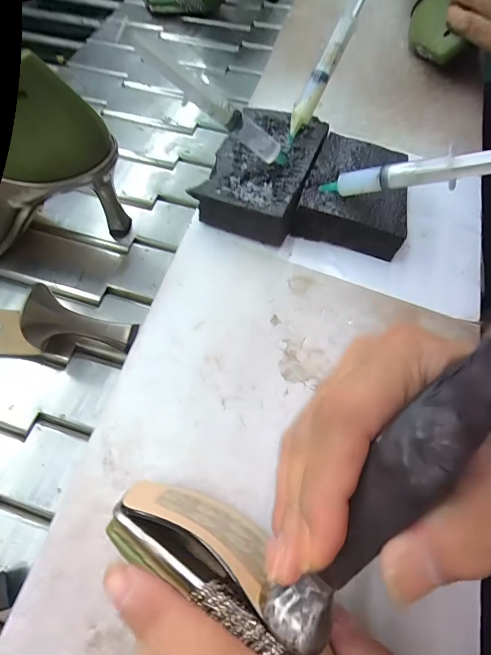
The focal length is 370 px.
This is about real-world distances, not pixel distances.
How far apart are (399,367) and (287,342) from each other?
0.143 meters

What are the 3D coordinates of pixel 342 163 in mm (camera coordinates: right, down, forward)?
(83, -141, 317)

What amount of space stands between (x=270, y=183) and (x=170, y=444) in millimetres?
216

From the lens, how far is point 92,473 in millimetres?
233

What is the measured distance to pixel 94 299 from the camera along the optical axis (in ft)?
1.168

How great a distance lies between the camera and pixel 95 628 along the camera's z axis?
7.85 inches

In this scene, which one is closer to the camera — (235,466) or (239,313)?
(235,466)

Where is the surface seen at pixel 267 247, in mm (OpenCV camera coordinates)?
(18, -68, 312)

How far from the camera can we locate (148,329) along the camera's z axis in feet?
0.915

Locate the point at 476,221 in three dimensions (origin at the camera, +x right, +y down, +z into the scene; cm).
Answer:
(21.2, -9.7, 33.8)

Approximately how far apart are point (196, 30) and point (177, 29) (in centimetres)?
3.1

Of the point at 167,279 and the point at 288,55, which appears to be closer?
the point at 167,279

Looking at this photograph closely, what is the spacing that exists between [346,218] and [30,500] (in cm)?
32.1

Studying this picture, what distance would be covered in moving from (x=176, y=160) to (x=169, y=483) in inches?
14.16

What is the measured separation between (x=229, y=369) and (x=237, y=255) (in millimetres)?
101

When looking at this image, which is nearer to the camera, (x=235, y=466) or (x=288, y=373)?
(x=235, y=466)

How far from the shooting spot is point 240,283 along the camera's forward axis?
29.8cm

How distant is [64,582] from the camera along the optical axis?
208mm

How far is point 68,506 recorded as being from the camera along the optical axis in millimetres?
226

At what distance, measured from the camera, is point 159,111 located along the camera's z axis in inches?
18.62

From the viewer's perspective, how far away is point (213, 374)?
263mm

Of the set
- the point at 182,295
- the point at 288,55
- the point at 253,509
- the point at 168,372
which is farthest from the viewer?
the point at 288,55

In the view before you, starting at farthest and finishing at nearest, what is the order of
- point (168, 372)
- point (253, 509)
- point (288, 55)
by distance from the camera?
1. point (288, 55)
2. point (168, 372)
3. point (253, 509)
